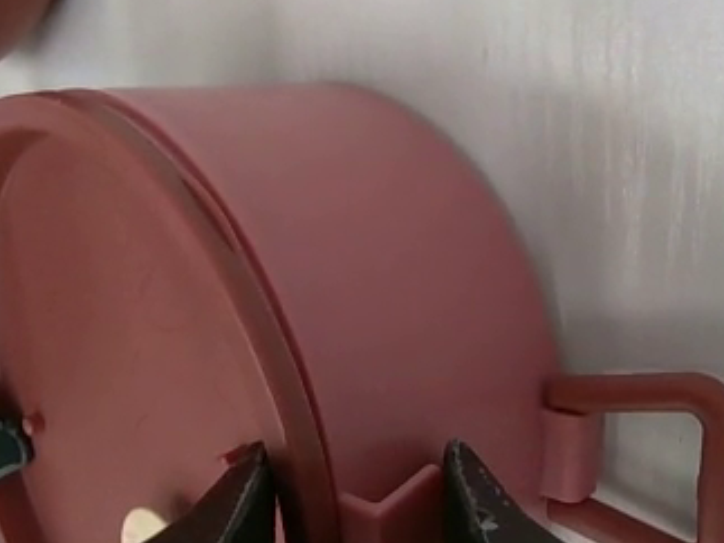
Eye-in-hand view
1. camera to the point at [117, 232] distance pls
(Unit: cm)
17.1cm.
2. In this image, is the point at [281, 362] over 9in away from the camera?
No.
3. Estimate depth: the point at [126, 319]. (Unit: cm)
17.8cm.
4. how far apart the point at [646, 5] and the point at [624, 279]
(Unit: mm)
48mm.
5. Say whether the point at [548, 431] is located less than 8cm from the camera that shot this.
No.
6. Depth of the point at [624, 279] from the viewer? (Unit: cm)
16.2cm.
